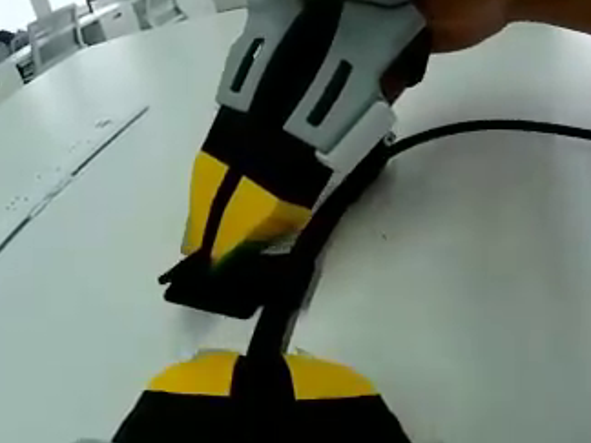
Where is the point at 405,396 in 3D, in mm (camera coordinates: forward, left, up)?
(116, -38, -59)

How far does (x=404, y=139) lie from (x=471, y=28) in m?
0.085

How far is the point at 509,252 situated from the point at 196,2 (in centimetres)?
454.1

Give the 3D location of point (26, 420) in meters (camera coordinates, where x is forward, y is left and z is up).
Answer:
(0.122, 0.113, -0.094)

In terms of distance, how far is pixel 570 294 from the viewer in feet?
0.403

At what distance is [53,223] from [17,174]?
0.496 feet

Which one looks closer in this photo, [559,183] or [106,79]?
[559,183]

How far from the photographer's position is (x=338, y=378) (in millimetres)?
93

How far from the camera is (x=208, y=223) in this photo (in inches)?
6.22

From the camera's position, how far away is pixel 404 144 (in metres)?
0.218

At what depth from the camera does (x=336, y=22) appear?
0.138m

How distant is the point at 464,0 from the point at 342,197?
0.110m

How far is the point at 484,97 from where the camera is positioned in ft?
0.790

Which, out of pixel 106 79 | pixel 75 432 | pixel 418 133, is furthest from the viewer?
pixel 106 79

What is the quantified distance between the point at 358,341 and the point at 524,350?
6.2cm

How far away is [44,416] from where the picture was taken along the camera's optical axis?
4.88 inches

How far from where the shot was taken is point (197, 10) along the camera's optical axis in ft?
12.522

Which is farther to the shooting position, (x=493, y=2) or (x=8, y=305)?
(x=8, y=305)

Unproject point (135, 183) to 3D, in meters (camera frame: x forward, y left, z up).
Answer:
(0.251, 0.111, 0.025)

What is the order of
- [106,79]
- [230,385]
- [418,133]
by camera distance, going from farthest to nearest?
[106,79] > [418,133] > [230,385]

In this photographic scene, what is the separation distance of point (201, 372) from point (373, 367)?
62 millimetres

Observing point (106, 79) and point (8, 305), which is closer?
point (8, 305)

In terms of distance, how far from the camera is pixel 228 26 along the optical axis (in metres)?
0.581
